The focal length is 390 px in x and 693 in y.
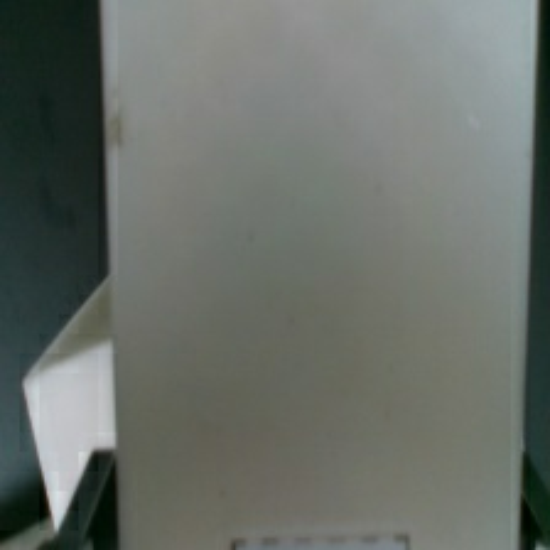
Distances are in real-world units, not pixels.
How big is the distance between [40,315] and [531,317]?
29.3 centimetres

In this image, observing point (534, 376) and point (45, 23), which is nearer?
point (45, 23)

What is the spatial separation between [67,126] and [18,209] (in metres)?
0.038

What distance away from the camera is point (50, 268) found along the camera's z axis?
0.715 feet

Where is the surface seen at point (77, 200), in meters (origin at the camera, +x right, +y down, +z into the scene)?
(-0.111, -0.022, 0.215)

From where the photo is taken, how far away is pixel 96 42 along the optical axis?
0.207m

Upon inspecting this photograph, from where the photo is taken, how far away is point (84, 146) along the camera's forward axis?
212mm

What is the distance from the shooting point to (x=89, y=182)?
0.215 m

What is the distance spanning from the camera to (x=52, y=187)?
0.700 feet

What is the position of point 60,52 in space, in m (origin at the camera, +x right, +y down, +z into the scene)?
(-0.116, -0.065, 0.206)

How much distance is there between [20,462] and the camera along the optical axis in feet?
0.749

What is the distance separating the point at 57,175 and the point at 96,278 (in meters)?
0.037

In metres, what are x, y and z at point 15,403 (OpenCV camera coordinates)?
(-0.152, 0.043, 0.224)

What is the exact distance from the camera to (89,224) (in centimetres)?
21.7

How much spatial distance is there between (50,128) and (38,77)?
16 millimetres

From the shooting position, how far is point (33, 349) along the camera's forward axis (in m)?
0.222

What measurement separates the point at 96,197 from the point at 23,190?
0.039 meters

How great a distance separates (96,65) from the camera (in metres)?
0.208
